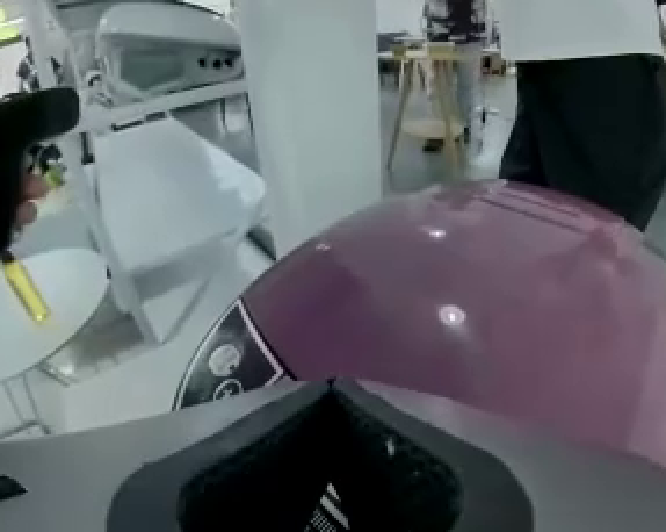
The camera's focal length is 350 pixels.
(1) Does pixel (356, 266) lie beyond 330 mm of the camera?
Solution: No.
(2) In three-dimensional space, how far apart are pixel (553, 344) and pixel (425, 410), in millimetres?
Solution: 100
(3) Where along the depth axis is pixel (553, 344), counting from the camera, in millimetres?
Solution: 153
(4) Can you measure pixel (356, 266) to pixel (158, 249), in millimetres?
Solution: 926
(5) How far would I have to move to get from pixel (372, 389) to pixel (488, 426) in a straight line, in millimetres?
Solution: 34
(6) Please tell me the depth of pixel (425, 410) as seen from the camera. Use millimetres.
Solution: 92
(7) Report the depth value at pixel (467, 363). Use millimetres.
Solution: 154
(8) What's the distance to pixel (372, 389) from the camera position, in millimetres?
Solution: 102
